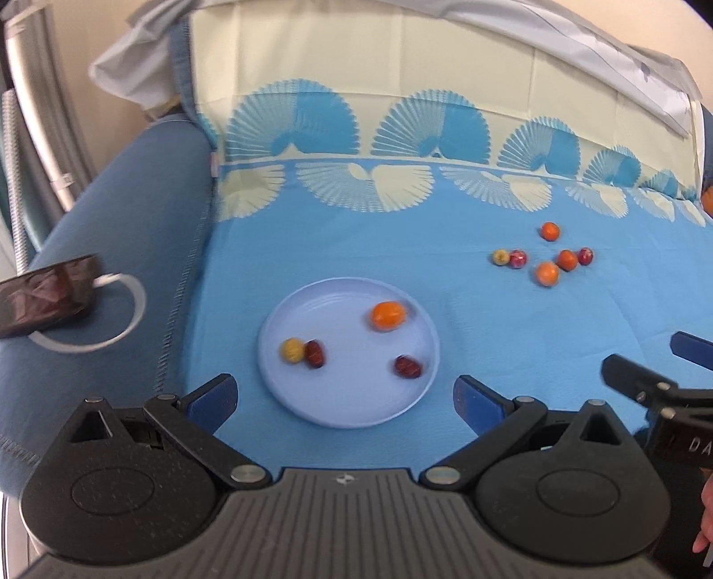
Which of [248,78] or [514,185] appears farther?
[514,185]

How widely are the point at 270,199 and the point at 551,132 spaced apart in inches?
26.65

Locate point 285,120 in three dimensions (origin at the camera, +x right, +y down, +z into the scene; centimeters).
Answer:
(-11.9, -33.7, 56.2)

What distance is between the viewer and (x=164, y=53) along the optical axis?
1.453ft

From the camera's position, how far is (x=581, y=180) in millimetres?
696

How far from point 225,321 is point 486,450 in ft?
1.249

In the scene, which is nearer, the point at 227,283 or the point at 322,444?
the point at 322,444

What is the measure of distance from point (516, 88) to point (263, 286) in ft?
2.208

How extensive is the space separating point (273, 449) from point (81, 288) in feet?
0.775

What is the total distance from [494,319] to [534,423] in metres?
0.370

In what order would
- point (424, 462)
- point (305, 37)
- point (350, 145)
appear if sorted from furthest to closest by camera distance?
point (350, 145) > point (305, 37) > point (424, 462)

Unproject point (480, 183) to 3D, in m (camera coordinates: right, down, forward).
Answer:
(0.283, -0.244, 0.640)

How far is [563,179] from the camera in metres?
0.689

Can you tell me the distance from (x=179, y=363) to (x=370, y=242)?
331 mm

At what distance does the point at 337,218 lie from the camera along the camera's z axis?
1.821 feet

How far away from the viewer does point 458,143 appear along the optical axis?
0.637 metres

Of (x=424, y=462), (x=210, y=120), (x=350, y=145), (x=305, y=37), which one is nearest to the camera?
(x=424, y=462)

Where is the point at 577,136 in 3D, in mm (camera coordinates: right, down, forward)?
(586, -411, 623)

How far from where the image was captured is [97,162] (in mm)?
722

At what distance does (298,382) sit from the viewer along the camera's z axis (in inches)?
13.67

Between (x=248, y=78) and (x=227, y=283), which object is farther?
(x=248, y=78)

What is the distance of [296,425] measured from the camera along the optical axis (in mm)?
318

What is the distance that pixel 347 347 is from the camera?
15.06 inches
